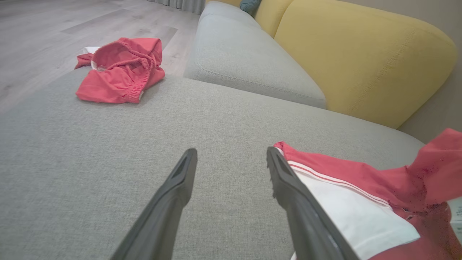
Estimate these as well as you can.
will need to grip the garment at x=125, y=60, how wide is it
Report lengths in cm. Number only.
13.8
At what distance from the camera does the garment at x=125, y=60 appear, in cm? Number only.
29.9
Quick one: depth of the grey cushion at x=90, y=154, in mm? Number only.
202
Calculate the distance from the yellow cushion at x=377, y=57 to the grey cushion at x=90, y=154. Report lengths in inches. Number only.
32.1
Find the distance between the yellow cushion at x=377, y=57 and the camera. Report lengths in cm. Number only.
57.8
